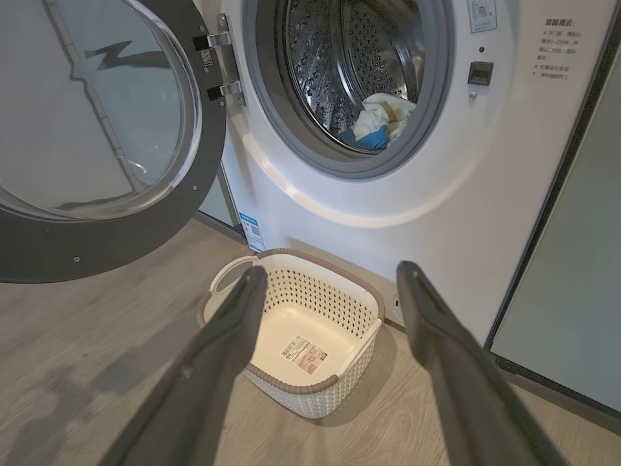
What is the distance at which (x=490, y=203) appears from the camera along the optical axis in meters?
0.35

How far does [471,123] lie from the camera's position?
1.098ft

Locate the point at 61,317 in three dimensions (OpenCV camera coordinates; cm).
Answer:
(-59.5, 20.2, 77.6)

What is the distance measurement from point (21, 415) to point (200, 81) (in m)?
0.68

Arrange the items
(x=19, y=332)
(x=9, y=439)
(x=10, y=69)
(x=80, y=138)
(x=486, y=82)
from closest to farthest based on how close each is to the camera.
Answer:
(x=486, y=82) < (x=10, y=69) < (x=80, y=138) < (x=9, y=439) < (x=19, y=332)

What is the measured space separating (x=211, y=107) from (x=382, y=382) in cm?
55.2

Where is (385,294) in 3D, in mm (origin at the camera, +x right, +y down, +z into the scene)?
(137, 113, 577)

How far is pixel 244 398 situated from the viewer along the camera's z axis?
0.56m

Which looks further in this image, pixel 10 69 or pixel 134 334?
pixel 134 334

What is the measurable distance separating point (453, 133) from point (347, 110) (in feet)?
1.14

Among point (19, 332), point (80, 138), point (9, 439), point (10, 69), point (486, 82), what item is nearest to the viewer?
point (486, 82)

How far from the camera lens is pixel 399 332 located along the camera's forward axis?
0.62m

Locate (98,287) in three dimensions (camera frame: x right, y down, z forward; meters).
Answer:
(-0.547, 0.140, 0.841)

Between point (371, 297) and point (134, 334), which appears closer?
point (371, 297)

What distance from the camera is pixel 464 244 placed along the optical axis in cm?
40.5

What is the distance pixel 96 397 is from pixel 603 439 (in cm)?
85.6

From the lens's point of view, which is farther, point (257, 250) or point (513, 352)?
point (257, 250)

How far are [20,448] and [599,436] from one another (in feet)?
3.09

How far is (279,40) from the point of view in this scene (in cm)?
51.5

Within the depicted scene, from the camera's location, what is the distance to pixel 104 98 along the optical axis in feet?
1.50

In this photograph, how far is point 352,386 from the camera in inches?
20.70

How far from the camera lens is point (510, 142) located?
0.30 metres

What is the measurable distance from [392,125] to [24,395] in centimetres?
87.3
